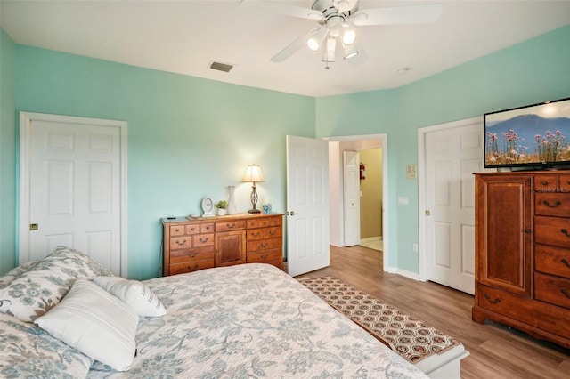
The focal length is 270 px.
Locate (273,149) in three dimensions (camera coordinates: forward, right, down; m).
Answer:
(4.02, -0.16, -0.58)

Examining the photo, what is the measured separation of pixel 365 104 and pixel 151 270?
143 inches

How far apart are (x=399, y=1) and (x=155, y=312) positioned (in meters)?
2.61

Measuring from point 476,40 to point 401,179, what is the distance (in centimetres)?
182

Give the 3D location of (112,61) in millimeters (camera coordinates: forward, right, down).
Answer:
(3010, -1895, -1405)

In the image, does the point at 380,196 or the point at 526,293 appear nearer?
the point at 526,293

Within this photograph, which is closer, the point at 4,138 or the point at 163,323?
the point at 163,323

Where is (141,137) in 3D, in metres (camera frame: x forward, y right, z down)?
(3.15, -1.66, -0.60)

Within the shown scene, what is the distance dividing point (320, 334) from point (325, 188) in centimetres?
307

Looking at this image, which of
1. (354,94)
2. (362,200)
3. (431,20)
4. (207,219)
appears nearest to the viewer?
(431,20)

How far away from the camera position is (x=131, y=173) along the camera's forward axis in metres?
3.10

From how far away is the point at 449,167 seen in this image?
3354 millimetres

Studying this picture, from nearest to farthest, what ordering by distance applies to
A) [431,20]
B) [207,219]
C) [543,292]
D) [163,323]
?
1. [163,323]
2. [431,20]
3. [543,292]
4. [207,219]

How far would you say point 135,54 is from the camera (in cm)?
285

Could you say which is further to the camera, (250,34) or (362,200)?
(362,200)

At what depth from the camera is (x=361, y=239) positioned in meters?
5.89

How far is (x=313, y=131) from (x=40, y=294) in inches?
150

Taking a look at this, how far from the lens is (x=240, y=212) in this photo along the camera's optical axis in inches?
147

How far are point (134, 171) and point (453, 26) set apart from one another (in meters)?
3.47

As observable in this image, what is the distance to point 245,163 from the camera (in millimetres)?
3803

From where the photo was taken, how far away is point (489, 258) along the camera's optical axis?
2.47 metres

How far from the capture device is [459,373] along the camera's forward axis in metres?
1.79

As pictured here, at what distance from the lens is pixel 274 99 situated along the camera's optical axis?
158 inches
